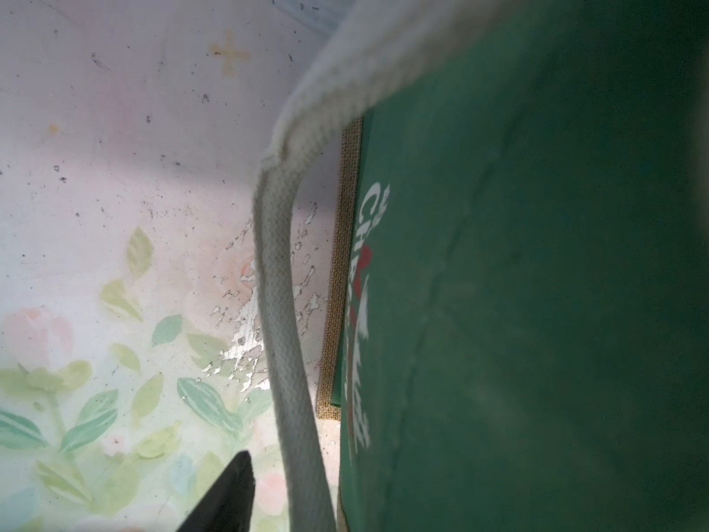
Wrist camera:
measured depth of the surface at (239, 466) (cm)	8
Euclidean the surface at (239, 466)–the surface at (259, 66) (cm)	21
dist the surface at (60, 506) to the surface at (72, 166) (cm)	23
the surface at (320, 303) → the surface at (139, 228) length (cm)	13
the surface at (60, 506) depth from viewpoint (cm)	20
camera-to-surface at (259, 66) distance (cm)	20
